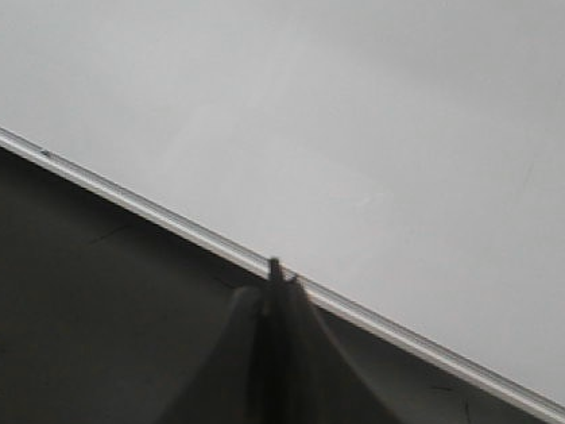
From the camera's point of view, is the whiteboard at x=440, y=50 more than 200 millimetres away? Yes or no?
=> yes
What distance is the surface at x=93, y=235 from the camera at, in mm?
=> 1310
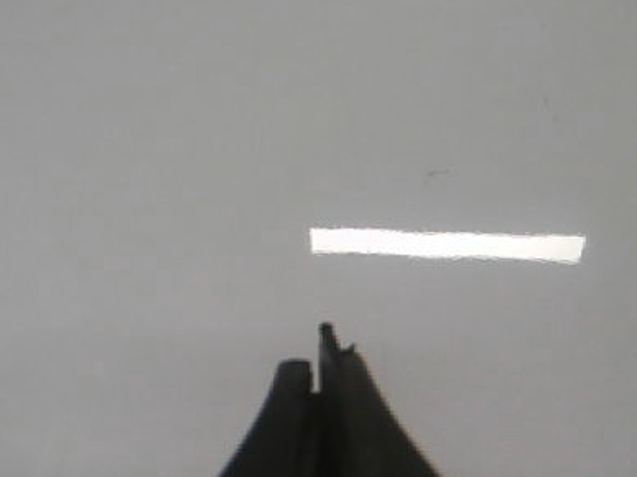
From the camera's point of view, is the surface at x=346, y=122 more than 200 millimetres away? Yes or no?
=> yes
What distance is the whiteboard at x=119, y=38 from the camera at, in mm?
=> 348
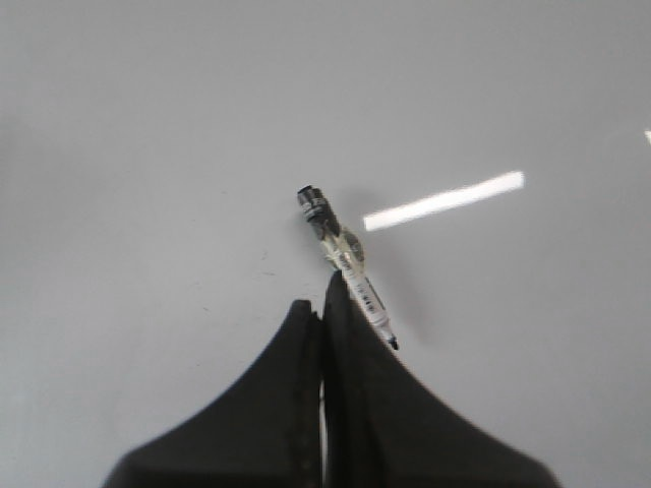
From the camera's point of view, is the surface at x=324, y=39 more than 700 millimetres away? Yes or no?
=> no
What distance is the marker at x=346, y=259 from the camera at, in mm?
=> 367
